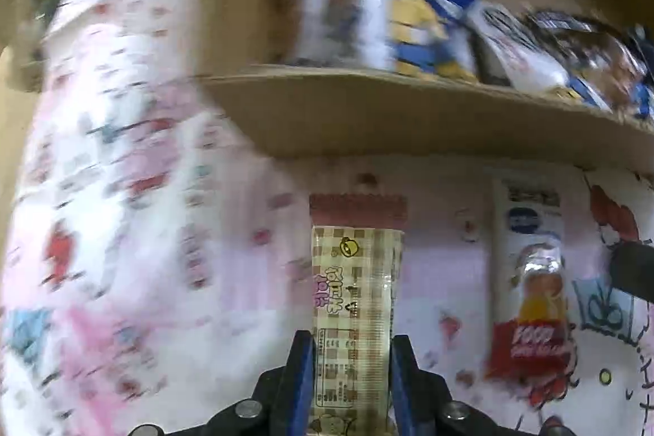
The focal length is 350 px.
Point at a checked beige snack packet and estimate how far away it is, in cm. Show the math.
Position in the image: (355, 301)
Endpoints: (314, 339), (390, 341)
Size in pixels = √((390 - 314)² + (341 - 339)²) = 76 px
Physical size ≈ 2.5 cm
Depth = focal length · physical size / size in pixels = 350 · 2.5 / 76 = 11.5 cm
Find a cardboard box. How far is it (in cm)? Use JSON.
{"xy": [461, 115], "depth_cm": 9.6}
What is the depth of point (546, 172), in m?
0.17
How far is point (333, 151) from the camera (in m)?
0.16
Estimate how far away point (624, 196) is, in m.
0.17
